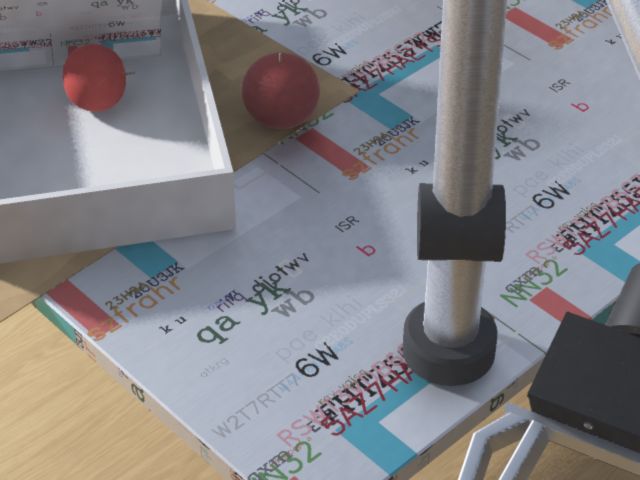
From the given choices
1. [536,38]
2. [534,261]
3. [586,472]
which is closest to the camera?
[534,261]

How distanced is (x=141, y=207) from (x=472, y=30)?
1.439ft

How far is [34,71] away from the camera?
1.660 m

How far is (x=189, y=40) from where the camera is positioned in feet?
5.270

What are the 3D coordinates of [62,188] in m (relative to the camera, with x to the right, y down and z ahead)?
(-0.262, -0.052, 1.518)

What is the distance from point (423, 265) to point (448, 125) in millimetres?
290

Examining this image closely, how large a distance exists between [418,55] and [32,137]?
443 mm

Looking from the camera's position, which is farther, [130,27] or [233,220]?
[130,27]

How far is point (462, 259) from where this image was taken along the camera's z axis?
124.1 cm

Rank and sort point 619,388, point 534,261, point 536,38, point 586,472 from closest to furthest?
point 619,388, point 534,261, point 536,38, point 586,472

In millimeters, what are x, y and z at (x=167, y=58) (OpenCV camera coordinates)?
(-172, -204, 1678)

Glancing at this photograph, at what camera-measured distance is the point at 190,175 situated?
1424 millimetres

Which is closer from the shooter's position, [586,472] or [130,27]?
[130,27]

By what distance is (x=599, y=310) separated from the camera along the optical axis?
1.402 meters

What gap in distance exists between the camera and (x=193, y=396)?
1.325 m

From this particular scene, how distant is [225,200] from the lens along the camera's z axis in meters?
1.450

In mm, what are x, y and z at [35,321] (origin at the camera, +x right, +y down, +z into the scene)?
(-434, 124, 2272)

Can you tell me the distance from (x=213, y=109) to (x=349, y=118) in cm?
17.8

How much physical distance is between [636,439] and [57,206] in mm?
769

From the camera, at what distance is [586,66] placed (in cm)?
167.5

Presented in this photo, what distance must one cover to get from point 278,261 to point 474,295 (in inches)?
9.51

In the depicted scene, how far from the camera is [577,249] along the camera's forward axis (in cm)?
146.1

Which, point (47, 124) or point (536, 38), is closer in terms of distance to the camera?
point (47, 124)
